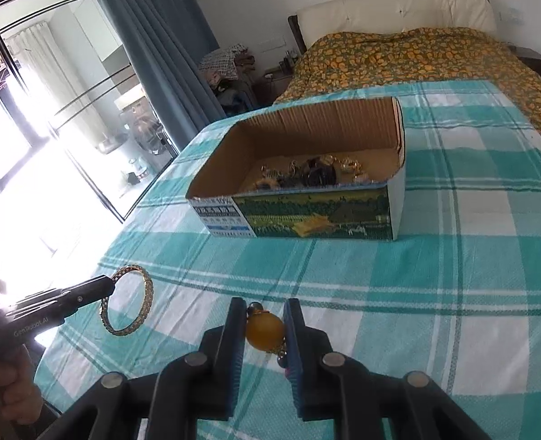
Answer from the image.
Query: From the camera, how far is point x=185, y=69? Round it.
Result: 68 in.
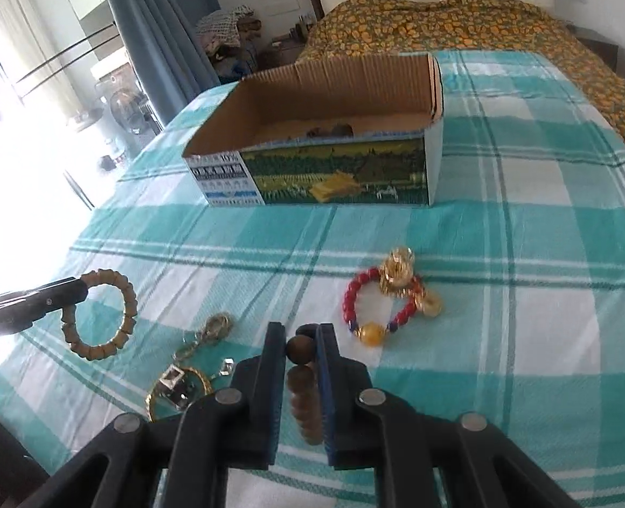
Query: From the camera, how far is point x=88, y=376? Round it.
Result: 11 in.
